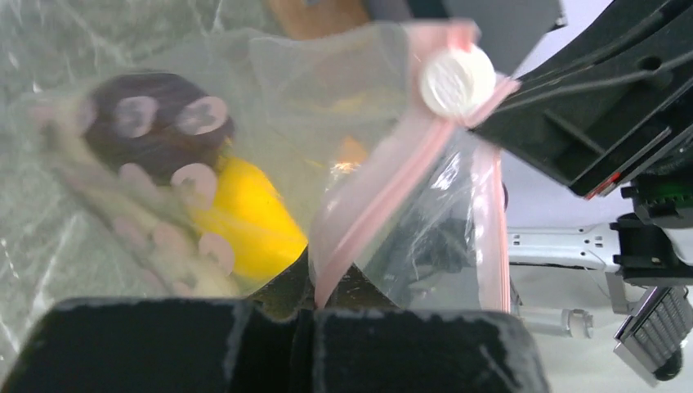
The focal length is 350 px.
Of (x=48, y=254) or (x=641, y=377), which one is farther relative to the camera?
(x=641, y=377)

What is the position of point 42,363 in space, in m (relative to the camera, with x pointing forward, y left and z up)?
(0.031, 0.027, -0.014)

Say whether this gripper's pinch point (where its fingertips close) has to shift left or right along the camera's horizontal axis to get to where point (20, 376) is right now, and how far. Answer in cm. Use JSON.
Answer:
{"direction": "left", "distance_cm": 2.2}

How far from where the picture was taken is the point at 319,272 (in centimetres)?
9.8

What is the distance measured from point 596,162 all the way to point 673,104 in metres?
0.043

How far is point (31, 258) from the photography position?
0.312 m

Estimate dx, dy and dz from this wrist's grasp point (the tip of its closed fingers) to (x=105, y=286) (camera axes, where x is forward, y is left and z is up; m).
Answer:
(0.198, 0.233, -0.070)

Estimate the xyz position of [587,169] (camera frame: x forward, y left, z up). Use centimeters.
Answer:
(18.5, -12.8, 1.6)

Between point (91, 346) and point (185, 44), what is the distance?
49.2 cm

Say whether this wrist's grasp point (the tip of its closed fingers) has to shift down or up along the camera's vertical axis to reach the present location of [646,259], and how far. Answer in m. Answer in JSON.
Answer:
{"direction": "down", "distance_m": 0.060}

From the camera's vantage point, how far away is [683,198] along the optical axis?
0.259 meters

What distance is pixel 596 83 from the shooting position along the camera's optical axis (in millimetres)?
153

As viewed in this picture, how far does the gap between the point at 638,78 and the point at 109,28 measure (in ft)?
1.542

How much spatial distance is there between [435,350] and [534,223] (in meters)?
0.915

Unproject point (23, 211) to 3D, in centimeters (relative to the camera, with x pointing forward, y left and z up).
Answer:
(31.2, 28.9, -1.2)

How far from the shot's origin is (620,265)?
0.461m

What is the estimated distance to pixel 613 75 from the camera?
0.154 m

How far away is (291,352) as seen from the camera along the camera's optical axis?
49 mm

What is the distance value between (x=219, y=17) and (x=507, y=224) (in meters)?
0.767

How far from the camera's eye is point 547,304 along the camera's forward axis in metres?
1.025

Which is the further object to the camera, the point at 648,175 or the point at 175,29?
the point at 175,29

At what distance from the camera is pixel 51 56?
34.3cm

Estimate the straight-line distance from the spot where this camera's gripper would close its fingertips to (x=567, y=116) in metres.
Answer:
0.128

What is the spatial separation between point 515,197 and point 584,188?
27.28 inches

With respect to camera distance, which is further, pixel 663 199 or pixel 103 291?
pixel 103 291

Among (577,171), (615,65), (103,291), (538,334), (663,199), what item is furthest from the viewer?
(538,334)

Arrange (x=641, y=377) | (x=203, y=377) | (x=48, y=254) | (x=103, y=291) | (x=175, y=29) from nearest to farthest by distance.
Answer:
(x=203, y=377) < (x=48, y=254) < (x=103, y=291) < (x=175, y=29) < (x=641, y=377)
